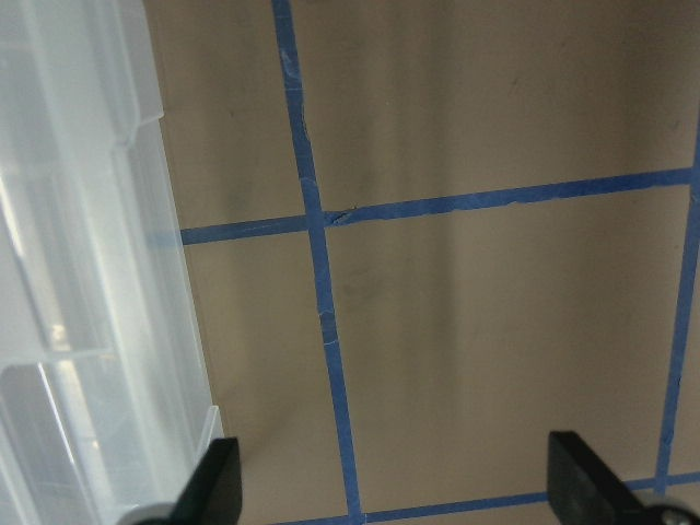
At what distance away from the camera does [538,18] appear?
27.7 centimetres

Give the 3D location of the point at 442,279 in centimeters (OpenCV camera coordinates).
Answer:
(5.8, 1.1, 32.6)

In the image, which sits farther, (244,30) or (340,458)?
(340,458)

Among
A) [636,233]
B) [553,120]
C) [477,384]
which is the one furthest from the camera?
[477,384]

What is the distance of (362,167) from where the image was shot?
0.300m

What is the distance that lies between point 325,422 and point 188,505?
256 millimetres

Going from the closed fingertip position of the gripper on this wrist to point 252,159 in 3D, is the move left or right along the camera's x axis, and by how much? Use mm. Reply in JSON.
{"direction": "left", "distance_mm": 70}

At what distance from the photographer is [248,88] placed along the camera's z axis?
282mm

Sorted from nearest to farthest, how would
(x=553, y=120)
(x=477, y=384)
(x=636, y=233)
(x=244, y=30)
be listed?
(x=244, y=30), (x=553, y=120), (x=636, y=233), (x=477, y=384)

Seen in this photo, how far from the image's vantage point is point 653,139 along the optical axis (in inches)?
11.87

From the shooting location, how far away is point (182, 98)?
283mm

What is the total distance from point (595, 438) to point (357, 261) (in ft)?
0.739

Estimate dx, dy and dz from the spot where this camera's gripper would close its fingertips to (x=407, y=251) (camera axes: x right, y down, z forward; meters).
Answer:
(0.023, -0.065, 0.159)

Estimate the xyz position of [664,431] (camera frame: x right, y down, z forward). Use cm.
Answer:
(23.1, 12.5, 37.4)

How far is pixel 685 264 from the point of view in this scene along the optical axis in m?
0.329

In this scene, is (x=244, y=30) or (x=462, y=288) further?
(x=462, y=288)

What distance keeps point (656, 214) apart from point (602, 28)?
118mm

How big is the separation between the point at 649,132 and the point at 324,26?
7.82 inches

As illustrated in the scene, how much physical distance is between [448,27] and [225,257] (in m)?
0.185

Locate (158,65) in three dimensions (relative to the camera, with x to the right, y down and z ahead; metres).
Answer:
(-0.106, -0.108, 0.277)

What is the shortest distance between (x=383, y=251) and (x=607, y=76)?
163 millimetres

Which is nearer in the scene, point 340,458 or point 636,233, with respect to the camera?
point 636,233

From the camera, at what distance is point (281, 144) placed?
29.4cm

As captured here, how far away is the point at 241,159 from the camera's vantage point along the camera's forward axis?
295mm

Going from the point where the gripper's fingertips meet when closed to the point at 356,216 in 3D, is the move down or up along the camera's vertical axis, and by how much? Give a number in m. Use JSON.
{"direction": "up", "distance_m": 0.086}

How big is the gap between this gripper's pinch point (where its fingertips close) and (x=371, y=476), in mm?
239

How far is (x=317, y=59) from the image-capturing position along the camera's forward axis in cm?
27.9
